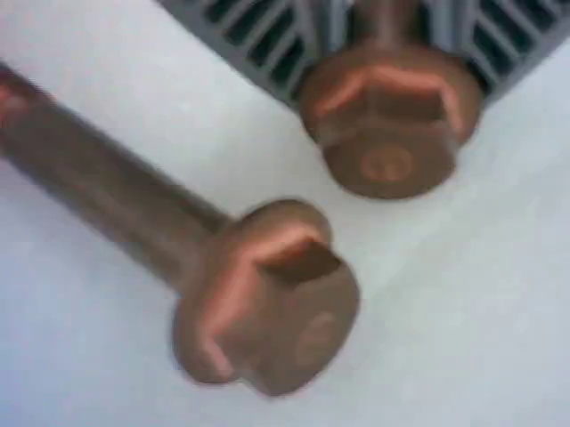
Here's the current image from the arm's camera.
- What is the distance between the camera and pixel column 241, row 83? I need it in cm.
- It's about 8.9 cm away.
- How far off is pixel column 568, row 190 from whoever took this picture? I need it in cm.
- The depth is 9.4 cm.
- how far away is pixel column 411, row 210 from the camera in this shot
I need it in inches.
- Close to 4.0 in.
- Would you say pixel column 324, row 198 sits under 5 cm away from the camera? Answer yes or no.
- no
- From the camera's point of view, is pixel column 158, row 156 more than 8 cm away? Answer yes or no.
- yes
